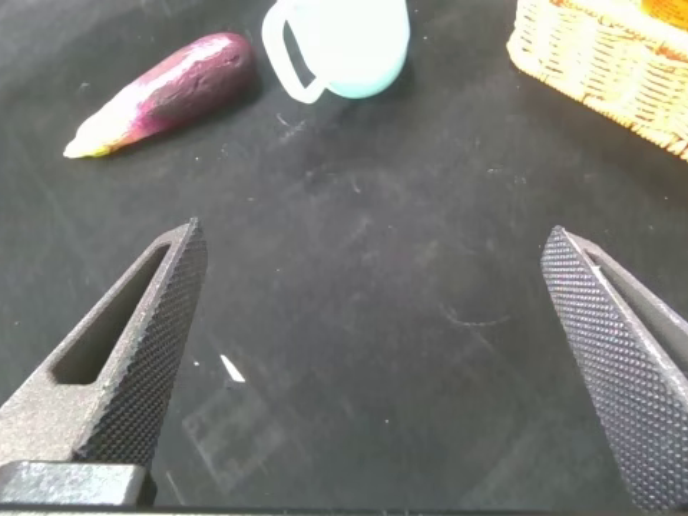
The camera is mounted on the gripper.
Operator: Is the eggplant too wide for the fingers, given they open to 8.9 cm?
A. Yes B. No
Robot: B
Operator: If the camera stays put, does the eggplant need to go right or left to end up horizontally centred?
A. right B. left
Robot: A
